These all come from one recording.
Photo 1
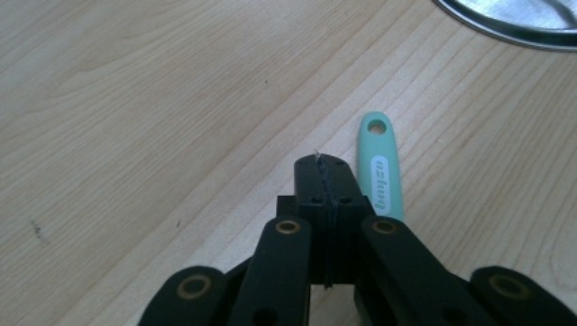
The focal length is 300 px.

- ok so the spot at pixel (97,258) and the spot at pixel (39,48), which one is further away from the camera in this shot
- the spot at pixel (39,48)
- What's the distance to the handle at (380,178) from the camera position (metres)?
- 0.122 meters
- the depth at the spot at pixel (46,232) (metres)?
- 0.138 meters
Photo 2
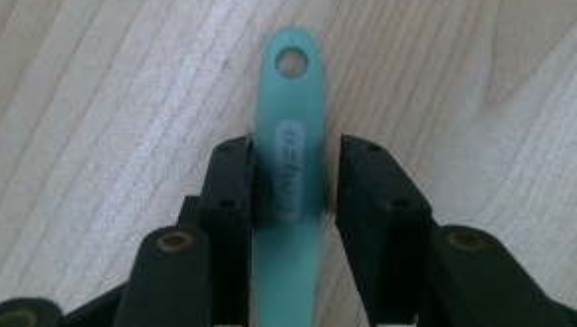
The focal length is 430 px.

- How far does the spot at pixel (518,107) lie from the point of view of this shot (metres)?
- 0.115 meters
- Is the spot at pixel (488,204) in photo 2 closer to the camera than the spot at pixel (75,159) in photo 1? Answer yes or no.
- yes
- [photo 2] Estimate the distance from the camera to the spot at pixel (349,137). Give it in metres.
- 0.098 meters
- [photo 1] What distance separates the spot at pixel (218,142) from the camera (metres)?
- 0.143 meters
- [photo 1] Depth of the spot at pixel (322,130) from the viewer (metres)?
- 0.138 meters
